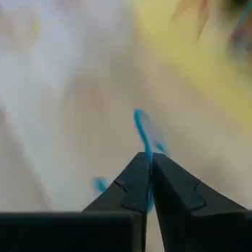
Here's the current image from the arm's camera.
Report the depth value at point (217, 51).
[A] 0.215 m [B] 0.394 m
[A]

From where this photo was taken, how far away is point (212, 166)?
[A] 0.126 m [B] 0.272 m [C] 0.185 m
[C]

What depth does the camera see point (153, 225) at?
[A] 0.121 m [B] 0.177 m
[B]

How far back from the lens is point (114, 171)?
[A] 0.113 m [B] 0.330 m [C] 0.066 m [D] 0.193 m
[D]

